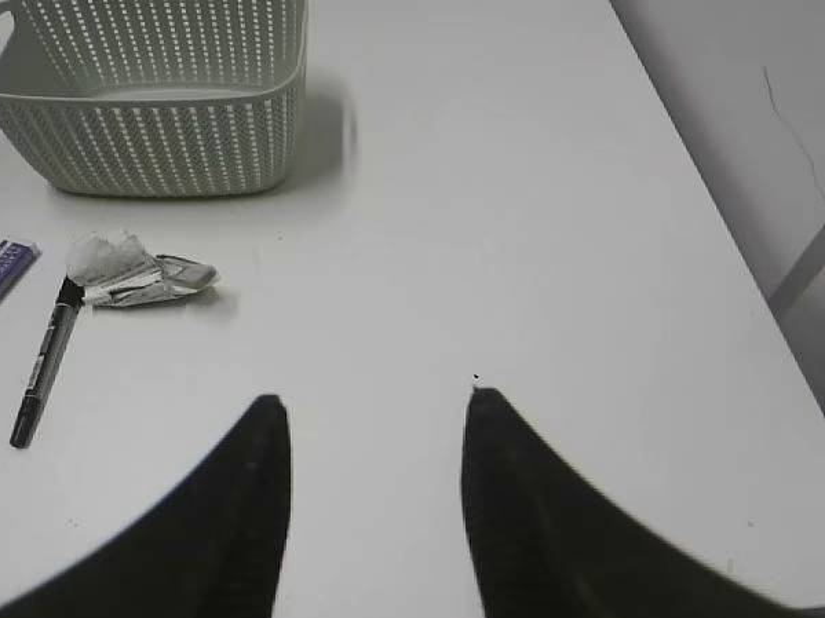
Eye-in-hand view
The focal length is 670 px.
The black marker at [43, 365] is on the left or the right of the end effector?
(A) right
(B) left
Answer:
(B)
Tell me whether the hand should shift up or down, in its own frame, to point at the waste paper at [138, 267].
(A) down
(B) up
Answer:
(A)
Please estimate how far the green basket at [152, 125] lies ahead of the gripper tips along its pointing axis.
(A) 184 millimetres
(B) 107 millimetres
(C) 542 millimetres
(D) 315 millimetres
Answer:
(D)
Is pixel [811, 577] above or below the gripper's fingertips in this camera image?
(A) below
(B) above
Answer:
(A)
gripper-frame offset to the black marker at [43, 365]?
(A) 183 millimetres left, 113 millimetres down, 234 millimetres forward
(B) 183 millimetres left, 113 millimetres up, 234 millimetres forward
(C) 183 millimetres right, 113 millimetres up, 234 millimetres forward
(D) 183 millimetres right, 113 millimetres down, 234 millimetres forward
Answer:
(A)
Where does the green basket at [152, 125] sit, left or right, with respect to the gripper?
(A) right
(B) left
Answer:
(B)
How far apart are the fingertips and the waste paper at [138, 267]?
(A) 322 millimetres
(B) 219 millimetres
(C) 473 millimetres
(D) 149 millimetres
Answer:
(A)
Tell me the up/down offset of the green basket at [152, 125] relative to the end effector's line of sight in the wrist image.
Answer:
3 millimetres up
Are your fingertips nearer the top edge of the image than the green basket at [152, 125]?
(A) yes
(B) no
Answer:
(B)
